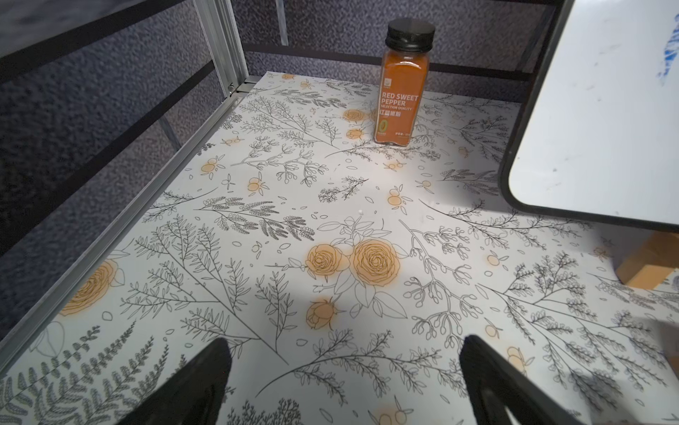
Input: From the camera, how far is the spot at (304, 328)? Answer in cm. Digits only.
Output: 16.1
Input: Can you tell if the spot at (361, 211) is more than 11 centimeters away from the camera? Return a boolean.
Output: True
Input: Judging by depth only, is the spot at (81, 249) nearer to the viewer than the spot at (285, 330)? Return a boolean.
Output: False
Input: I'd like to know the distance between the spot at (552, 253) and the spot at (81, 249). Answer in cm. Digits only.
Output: 44.1
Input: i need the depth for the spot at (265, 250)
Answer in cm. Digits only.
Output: 19.5
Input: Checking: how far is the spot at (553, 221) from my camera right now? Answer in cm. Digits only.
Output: 22.1
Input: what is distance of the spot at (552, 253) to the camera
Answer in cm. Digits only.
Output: 20.1
